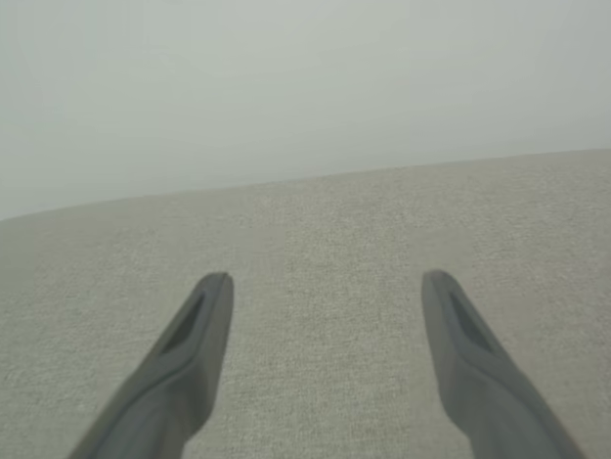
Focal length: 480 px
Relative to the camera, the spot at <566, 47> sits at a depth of 22.2 in.
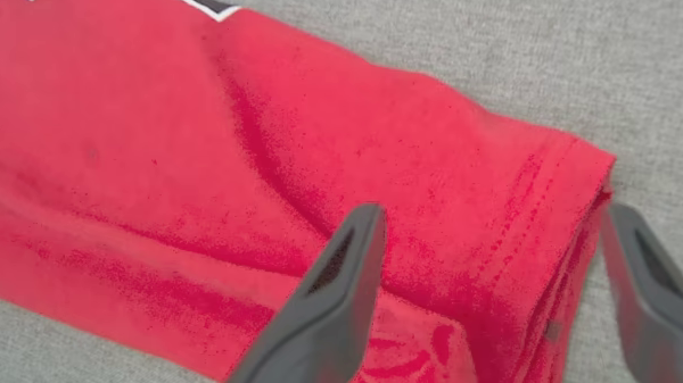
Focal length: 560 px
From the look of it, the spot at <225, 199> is 7.5 in from the camera.
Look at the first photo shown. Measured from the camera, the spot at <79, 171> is 26.3 in away.
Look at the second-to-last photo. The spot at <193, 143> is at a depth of 25.2 in.
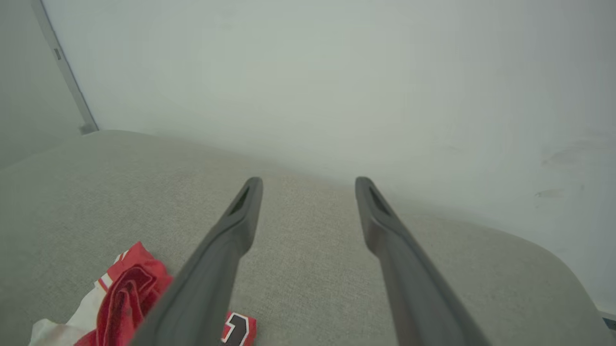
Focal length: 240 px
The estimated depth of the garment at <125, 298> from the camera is 8.0 in.
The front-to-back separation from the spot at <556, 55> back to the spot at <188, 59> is 10.4 in.
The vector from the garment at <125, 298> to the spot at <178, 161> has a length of 14.1 in.
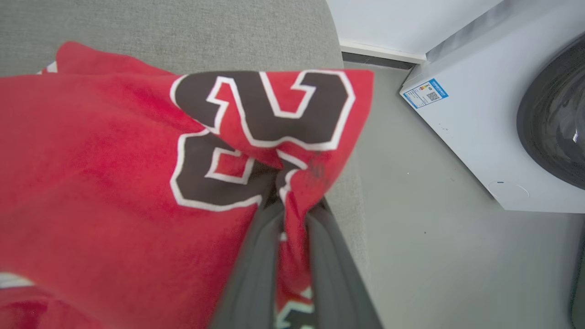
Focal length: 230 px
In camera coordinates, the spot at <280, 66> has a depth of 7.9 in.
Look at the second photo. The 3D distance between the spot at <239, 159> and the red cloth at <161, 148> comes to 1.2 in.
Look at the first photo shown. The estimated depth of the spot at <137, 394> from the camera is 3.0 in.
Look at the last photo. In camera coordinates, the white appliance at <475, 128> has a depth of 25.5 in.
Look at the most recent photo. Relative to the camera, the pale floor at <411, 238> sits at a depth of 25.6 in.
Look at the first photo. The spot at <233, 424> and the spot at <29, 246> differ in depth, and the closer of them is the spot at <233, 424>.
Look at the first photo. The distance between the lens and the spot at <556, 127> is 24.1 in.
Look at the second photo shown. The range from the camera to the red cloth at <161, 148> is 8.0 in.
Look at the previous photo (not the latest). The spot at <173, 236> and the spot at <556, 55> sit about 26.5 in from each other.
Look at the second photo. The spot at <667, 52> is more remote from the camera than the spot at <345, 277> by 2.8 in.
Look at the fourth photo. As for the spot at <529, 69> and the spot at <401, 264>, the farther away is the spot at <401, 264>.
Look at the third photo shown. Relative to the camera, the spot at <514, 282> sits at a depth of 12.7 in.
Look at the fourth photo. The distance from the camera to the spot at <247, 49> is 7.6 in.
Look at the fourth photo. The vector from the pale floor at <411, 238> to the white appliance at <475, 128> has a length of 14.8 in.
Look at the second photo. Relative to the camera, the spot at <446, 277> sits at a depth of 6.1 in.
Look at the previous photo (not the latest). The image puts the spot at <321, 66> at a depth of 20.1 in.
